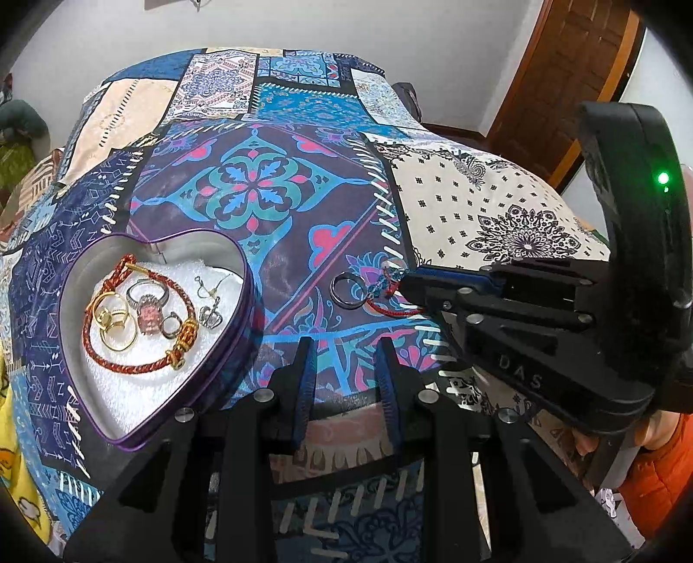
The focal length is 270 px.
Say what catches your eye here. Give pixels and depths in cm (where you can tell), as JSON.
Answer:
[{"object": "purple heart-shaped tin", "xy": [243, 312], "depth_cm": 9.5}, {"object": "patchwork quilt", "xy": [498, 208], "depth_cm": 21.8}, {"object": "wooden door", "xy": [576, 65]}, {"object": "dark ring", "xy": [345, 292]}, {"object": "red braided bracelet", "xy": [130, 366]}]

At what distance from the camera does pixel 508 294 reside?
130 mm

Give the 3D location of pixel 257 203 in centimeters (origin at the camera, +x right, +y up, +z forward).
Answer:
(-5.6, 4.6, 15.3)

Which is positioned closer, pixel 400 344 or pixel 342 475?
pixel 342 475

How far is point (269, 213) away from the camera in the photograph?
15.2cm

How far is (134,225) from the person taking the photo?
12.9 centimetres

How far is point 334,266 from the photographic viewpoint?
0.498ft

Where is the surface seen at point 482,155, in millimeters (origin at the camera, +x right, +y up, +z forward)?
(179, 164, 293)

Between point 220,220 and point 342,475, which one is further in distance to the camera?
point 220,220

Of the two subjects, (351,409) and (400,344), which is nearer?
(351,409)

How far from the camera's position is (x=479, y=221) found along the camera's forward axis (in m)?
0.212

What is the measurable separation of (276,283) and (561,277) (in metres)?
0.153

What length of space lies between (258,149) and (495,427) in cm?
20.9

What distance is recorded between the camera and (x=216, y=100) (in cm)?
35.8

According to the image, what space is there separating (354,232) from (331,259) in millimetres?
25

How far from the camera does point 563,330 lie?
7.7 cm

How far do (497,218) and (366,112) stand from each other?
37.1 cm

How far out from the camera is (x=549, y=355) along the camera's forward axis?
0.074 m
